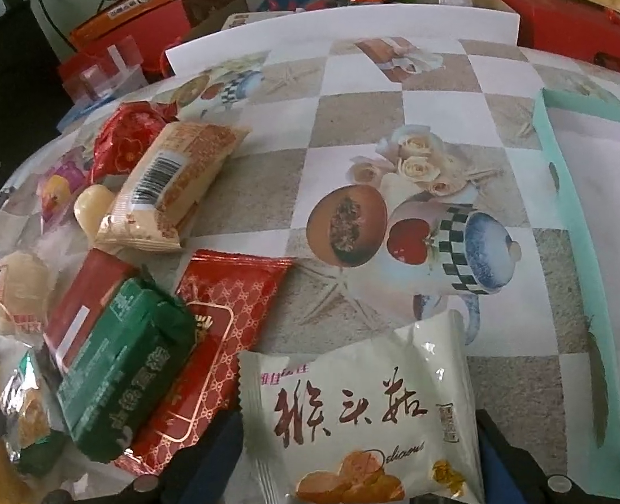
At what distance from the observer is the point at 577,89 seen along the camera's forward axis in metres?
0.210

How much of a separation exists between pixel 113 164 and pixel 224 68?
0.160 m

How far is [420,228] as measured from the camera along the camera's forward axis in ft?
0.515

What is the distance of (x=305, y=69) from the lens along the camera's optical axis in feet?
0.896

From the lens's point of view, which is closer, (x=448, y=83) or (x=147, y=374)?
(x=147, y=374)

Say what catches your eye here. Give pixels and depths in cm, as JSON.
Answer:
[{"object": "white biscuit packet", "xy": [370, 418], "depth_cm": 9.1}, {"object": "red patterned pack", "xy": [212, 350], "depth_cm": 13.2}, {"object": "green pack", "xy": [121, 366], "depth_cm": 11.1}]

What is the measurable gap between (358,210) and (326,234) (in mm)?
21

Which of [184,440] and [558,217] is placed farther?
[558,217]

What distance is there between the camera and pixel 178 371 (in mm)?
129

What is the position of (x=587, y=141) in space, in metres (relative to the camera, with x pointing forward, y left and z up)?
(0.170, -0.178, 0.086)

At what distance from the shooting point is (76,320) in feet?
0.475

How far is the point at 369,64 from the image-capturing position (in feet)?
0.853

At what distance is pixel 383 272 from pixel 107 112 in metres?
0.383

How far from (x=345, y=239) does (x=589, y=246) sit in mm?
107

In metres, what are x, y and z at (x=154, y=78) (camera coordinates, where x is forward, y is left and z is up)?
(0.497, 0.266, 0.304)

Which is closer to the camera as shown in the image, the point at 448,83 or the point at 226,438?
the point at 226,438

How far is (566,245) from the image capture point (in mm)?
136

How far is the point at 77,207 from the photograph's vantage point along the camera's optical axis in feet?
0.613
